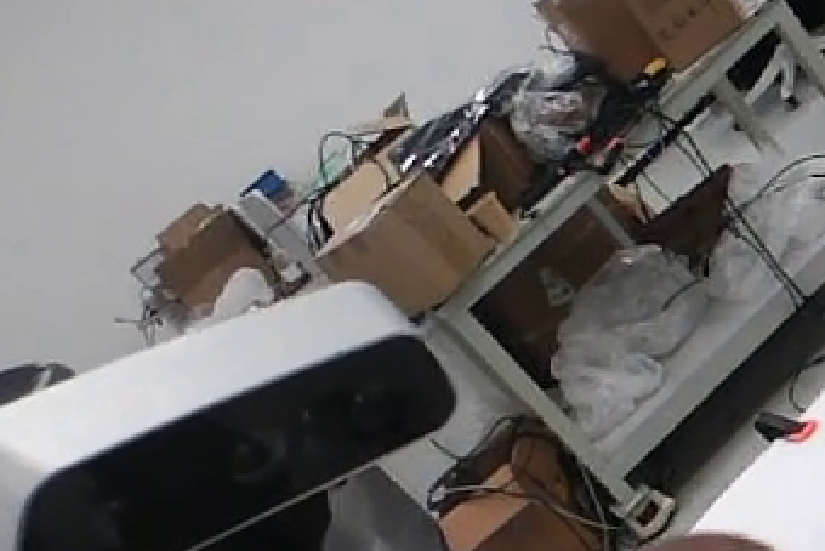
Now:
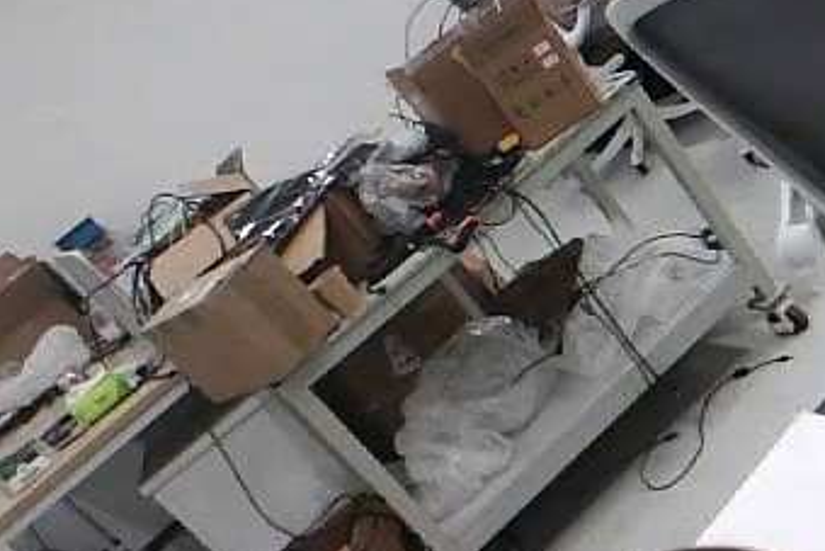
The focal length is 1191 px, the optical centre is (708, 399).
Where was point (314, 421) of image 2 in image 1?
[473, 343]
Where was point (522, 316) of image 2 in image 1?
[673, 245]
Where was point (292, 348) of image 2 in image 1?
[451, 271]
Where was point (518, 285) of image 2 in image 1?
[668, 214]
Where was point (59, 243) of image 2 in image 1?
[243, 193]
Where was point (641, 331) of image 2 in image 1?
[789, 253]
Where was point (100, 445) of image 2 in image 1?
hidden
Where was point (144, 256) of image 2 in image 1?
[317, 193]
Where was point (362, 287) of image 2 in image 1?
[516, 213]
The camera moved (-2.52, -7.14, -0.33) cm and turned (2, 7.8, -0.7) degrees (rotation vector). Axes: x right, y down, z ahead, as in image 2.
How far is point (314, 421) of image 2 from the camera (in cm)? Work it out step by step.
Match in image 1: (473, 343)
Lens distortion: small
With the camera's turn undone = (473, 343) rotated by (-2, -7.8, 0.7) degrees = (300, 379)
Parallax in y = 379 - 421 = -42 px
Pixels from centre = 379 - 399 = -20 px
Depth = (focal length * move down - pixels from centre * move ahead) / parallax = (1191 * (-7.14) - (-20) * (-0.33)) / (-42) = (-8503.74 - 6.6) / (-42) = -8510.34 / (-42) = 202.6 cm
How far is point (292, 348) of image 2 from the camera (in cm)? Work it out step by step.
Match in image 1: (451, 271)
Lens distortion: small
With the camera's turn undone = (451, 271) rotated by (-2, -7.8, 0.7) degrees = (278, 304)
Parallax in y = 304 - 348 = -44 px
Pixels from centre = 304 - 399 = -95 px
Depth = (focal length * move down - pixels from centre * move ahead) / parallax = (1191 * (-7.14) - (-95) * (-0.33)) / (-44) = (-8503.74 - 31.35) / (-44) = -8535.09 / (-44) = 194.0 cm
